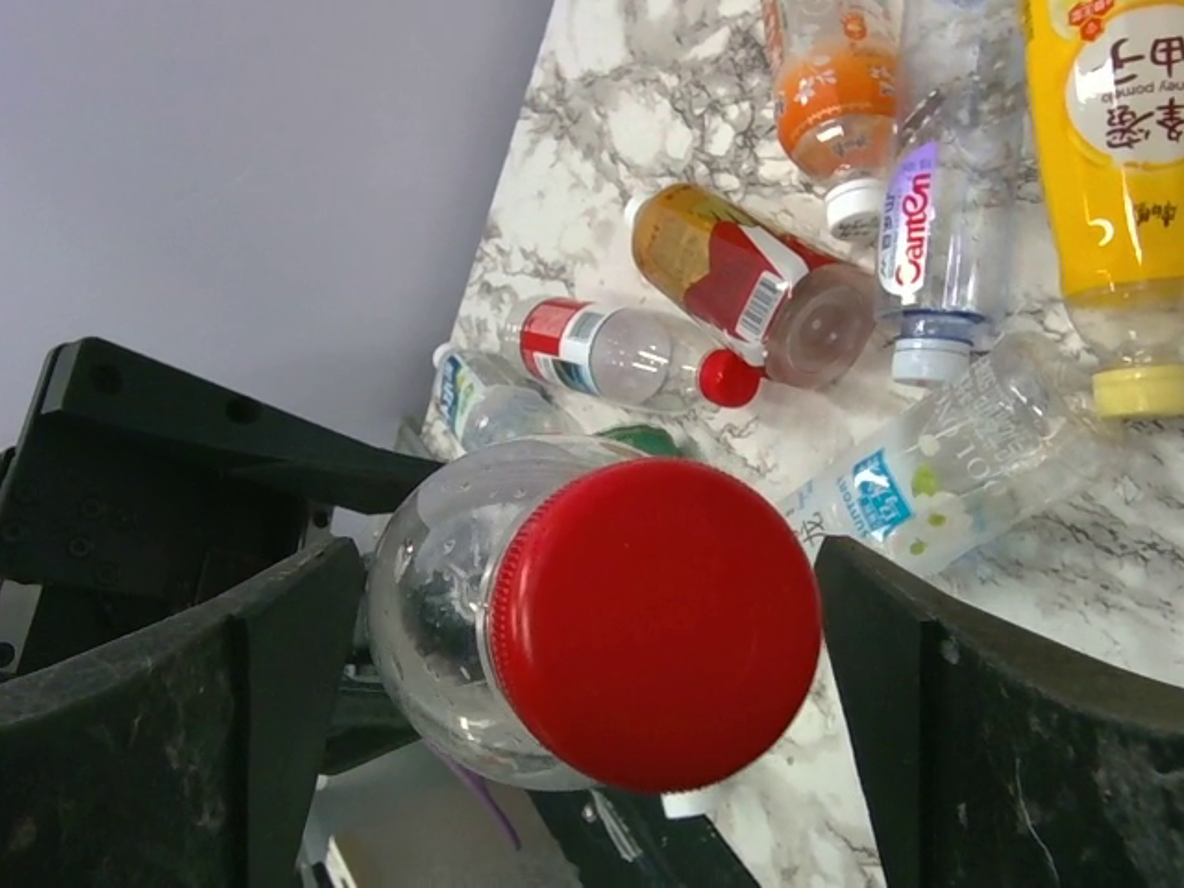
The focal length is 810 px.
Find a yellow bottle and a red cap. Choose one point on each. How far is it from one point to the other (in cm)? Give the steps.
Yellow bottle: at (1129, 56), depth ≈ 26.8 cm
Red cap: at (655, 609), depth ≈ 7.7 cm
Gap across the image ≈ 22.5 cm
Depth gap = 26.8 − 7.7 = 19.1 cm
Distance = √(gap across the image² + depth gap²) = √(22.5² + 19.1²) = 29.5 cm
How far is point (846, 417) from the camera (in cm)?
41.9
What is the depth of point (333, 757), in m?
0.227
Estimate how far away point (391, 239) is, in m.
0.772
